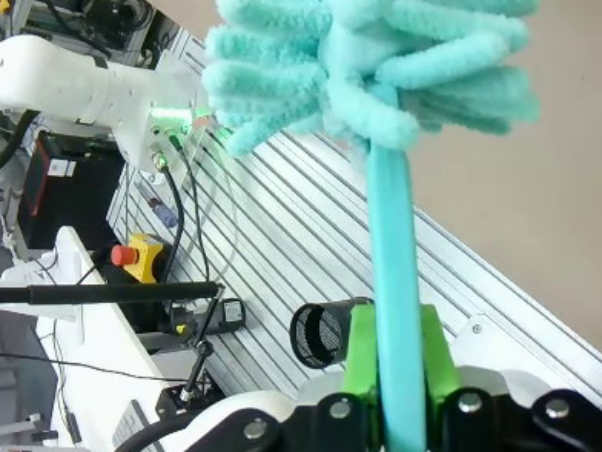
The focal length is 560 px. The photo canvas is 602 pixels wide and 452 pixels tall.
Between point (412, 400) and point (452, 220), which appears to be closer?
point (412, 400)

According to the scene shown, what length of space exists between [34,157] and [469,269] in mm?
2152

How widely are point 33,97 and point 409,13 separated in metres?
0.779

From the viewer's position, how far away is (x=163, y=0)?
84.1 cm

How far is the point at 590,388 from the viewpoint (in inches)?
20.06

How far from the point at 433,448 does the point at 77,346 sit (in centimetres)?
112.4

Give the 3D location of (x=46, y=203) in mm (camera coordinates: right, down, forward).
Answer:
(-1070, -82, 2156)

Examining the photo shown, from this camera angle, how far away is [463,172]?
1.565 feet

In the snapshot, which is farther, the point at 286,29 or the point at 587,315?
the point at 587,315

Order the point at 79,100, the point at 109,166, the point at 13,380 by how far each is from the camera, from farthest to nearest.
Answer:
the point at 13,380 > the point at 109,166 > the point at 79,100

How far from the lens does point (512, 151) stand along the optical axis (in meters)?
0.445

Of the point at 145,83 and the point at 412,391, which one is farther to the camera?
the point at 145,83

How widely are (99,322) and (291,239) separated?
466 mm

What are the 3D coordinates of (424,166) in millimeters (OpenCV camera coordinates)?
(115, -55, 505)

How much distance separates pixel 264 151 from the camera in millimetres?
863

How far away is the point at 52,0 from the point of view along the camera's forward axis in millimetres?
2097

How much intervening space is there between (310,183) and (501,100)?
68.2cm

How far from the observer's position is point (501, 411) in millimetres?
102

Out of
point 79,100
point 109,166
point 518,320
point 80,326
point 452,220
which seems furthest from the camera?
point 109,166

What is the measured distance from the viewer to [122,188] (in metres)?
1.174

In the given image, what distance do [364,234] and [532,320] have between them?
25.0cm

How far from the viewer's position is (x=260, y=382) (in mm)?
854

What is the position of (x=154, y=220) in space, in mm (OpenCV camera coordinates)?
(-289, -9, 1063)
